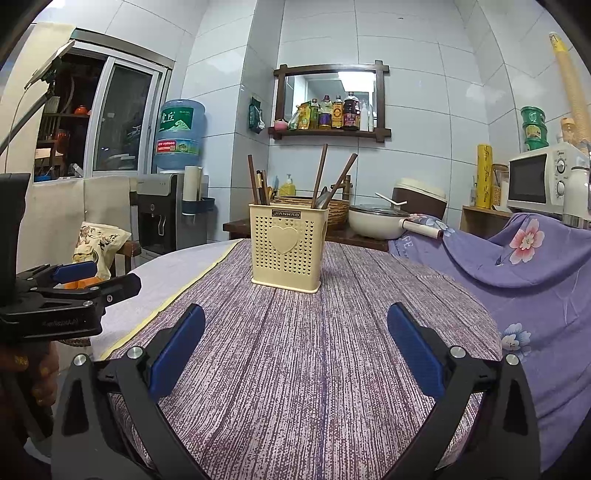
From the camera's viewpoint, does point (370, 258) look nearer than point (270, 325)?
No

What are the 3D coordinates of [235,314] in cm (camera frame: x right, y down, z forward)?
(-9.0, 11.6, 32.4)

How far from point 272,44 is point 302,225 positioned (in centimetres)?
160.5

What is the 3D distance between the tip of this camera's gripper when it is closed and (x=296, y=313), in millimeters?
226

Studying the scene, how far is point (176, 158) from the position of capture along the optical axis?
1.001 meters

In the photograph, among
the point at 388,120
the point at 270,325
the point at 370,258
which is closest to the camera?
the point at 270,325

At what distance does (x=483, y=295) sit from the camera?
0.503 metres

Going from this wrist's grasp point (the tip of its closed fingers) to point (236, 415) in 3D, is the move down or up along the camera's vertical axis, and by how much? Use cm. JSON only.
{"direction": "down", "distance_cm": 11.8}

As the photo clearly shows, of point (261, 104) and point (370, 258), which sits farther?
point (261, 104)

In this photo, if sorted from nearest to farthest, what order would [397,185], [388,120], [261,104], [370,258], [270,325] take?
[270,325], [370,258], [397,185], [388,120], [261,104]

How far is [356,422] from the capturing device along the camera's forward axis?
0.144 m

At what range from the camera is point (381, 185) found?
1.268m

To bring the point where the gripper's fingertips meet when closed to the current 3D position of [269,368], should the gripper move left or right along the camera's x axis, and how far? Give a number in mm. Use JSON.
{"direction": "left", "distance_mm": 29}

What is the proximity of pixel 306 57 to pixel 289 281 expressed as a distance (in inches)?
62.57

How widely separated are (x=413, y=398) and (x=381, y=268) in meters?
0.421

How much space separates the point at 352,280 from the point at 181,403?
0.412 m

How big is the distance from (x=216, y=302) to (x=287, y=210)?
0.199 meters

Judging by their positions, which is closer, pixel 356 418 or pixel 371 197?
pixel 356 418

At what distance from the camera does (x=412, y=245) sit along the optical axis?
2.702ft

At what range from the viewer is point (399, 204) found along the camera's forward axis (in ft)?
3.046

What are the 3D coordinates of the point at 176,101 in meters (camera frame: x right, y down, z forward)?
(-0.618, -0.708, 0.903)

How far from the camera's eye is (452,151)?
3.500ft

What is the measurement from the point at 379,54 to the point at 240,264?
156.2 centimetres

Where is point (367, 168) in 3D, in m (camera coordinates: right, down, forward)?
(0.435, -0.421, 1.275)

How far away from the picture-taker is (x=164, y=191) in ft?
3.093

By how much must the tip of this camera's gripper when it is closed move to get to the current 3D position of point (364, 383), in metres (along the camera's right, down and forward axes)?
(0.070, 0.115, 0.064)

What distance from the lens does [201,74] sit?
1.093 meters
